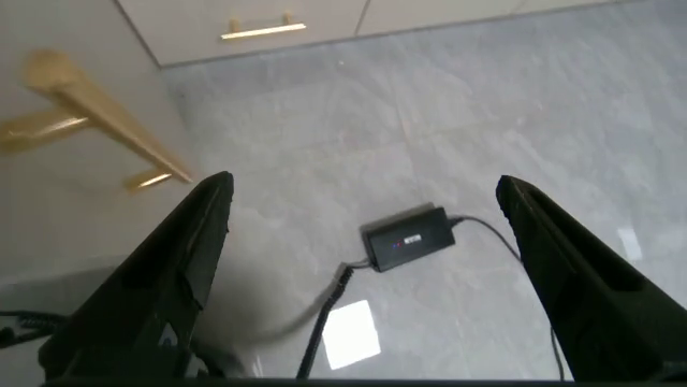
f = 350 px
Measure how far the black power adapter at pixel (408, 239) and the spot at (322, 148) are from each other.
30 centimetres

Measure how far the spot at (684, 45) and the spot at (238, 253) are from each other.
155 centimetres

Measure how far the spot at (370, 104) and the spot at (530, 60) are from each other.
53 centimetres

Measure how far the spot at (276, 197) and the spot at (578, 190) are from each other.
87 centimetres

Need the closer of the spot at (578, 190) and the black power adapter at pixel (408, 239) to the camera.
the black power adapter at pixel (408, 239)

